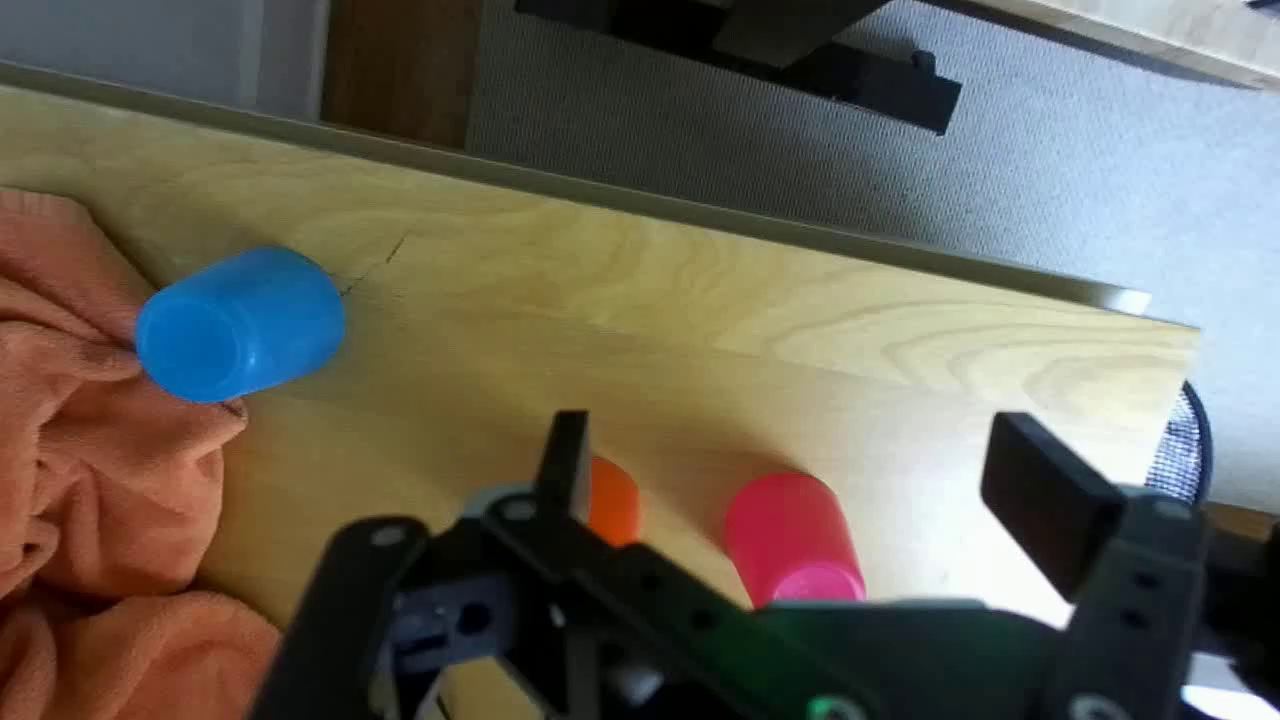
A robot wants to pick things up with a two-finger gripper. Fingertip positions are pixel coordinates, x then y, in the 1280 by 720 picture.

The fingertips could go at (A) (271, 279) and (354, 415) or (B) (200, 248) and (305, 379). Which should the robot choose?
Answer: B

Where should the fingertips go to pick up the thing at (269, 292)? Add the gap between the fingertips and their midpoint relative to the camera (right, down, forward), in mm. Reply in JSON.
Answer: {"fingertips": [[195, 250], [280, 402]], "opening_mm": 84, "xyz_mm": [-202, -17, 366]}

